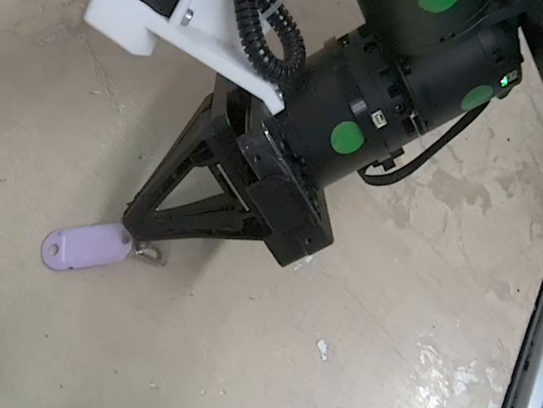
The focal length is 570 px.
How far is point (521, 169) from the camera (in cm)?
42.7
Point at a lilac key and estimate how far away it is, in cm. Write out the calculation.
Position in the image: (86, 244)
Edge pixels: (42, 252), (132, 240)
Apparent size = √((132 − 42)² + (252 − 240)²) = 91 px
Physical size ≈ 4.8 cm
Depth = focal length × physical size ÷ apparent size = 570 × 4.8 ÷ 91 = 30.1 cm
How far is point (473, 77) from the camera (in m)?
0.226
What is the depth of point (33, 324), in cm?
29.1
